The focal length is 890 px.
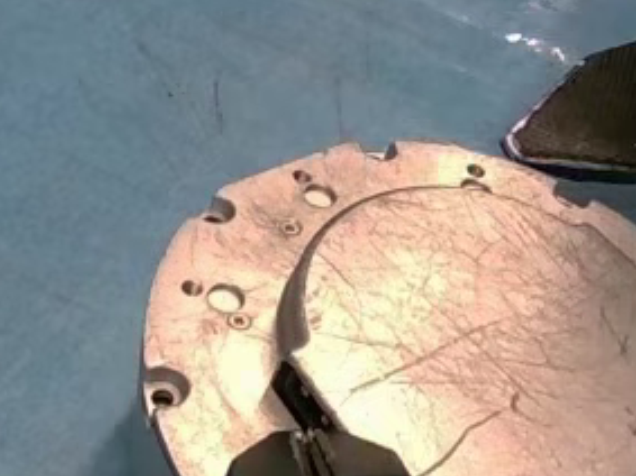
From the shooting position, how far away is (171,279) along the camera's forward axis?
123 mm

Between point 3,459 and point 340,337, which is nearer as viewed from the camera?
point 340,337

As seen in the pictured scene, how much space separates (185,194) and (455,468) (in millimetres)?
109

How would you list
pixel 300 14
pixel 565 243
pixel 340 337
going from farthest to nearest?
pixel 300 14 > pixel 565 243 > pixel 340 337

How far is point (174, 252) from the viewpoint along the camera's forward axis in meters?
0.126

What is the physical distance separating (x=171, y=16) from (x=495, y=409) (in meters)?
0.170

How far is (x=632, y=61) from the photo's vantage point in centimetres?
21.1

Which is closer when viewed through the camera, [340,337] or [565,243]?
[340,337]

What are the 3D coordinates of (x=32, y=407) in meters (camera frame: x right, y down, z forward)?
(-0.049, 0.029, 0.146)

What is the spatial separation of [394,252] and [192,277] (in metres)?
0.029

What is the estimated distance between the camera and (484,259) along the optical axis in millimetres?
129

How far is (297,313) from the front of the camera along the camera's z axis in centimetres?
11.7

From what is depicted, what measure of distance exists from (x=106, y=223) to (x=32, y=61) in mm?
58

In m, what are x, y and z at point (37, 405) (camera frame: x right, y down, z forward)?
(-0.048, 0.029, 0.147)

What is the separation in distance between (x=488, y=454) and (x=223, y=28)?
0.171m

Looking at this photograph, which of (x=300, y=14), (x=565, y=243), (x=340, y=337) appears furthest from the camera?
(x=300, y=14)

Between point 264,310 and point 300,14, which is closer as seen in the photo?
point 264,310

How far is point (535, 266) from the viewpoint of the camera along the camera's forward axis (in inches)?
5.12

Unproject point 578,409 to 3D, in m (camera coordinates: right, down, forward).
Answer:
(0.033, 0.022, 0.113)

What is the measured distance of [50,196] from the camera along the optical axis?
0.184m

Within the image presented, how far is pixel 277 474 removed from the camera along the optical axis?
8.4 centimetres

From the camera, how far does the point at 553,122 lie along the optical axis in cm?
20.6

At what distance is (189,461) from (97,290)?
7.2cm
